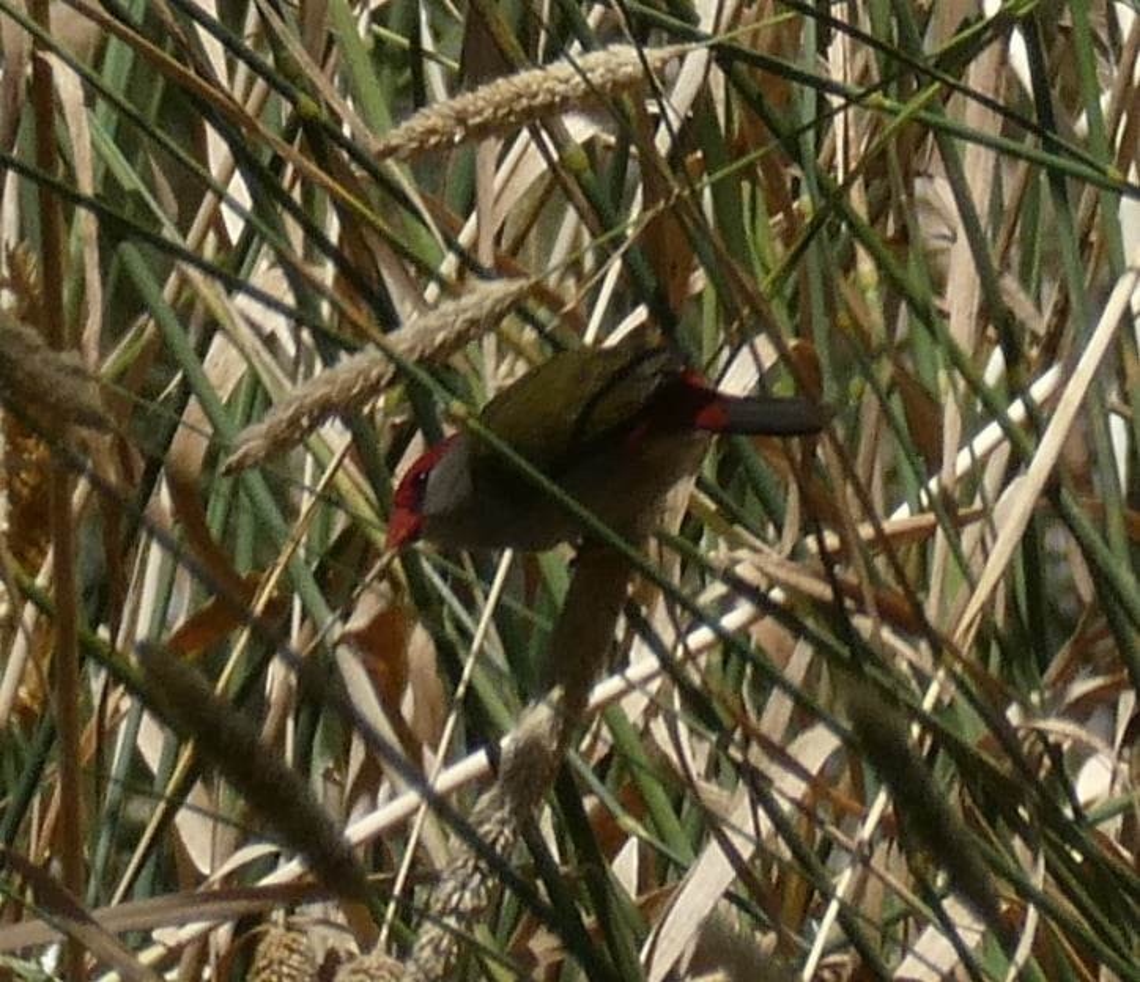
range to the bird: 76.7 centimetres
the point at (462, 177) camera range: 86.9 centimetres
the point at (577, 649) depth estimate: 63.8 centimetres
